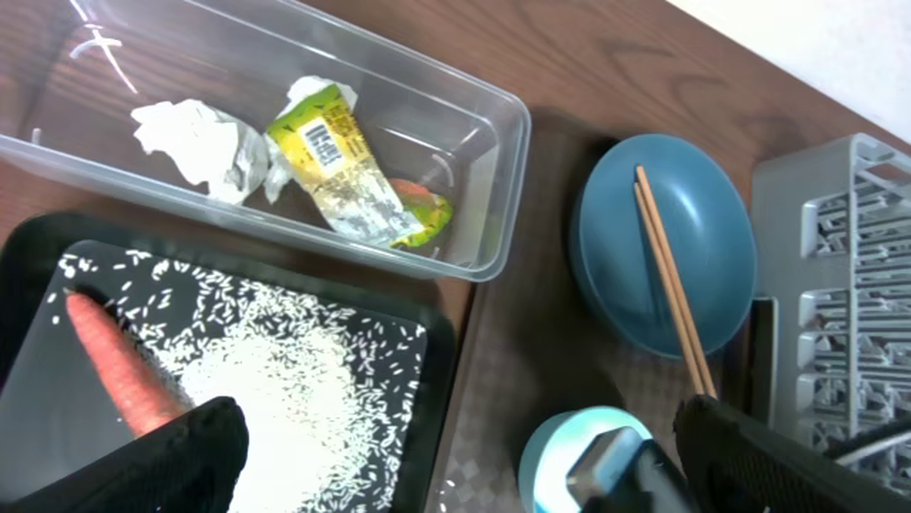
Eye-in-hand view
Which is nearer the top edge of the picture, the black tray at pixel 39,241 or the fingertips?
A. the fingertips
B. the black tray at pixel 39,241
B

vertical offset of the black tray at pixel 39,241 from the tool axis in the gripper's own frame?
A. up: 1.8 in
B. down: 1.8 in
B

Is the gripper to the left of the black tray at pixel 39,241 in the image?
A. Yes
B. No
B

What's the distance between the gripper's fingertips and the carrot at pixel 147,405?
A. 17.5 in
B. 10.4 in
B

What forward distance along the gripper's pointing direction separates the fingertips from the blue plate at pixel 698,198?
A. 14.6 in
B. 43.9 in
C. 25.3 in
A

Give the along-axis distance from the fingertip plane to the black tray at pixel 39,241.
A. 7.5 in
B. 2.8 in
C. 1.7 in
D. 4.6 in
A

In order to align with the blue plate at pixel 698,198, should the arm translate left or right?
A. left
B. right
B

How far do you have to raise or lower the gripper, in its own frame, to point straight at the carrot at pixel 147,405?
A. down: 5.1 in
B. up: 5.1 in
A

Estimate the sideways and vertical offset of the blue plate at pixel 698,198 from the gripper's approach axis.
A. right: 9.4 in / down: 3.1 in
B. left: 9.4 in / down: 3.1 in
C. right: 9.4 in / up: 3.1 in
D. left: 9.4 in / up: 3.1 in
A

